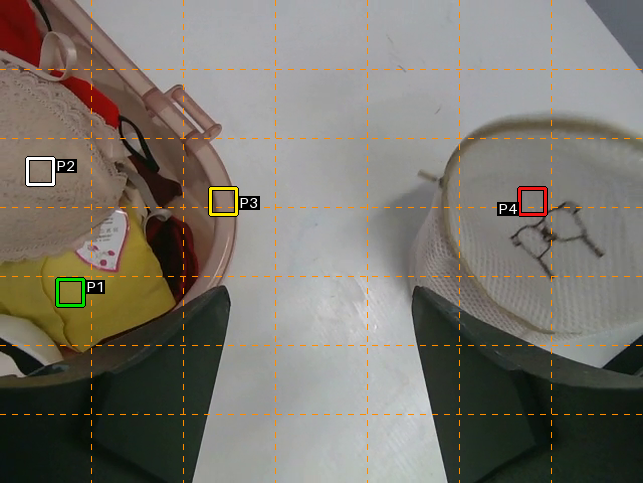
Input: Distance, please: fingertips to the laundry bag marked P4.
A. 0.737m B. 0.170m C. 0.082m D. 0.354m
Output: B. 0.170m
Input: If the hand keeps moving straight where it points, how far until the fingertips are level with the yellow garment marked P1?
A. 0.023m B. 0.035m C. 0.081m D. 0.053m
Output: C. 0.081m
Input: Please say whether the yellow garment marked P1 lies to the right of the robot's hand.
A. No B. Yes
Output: A. No
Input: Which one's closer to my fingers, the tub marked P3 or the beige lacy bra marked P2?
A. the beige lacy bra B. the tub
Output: B. the tub
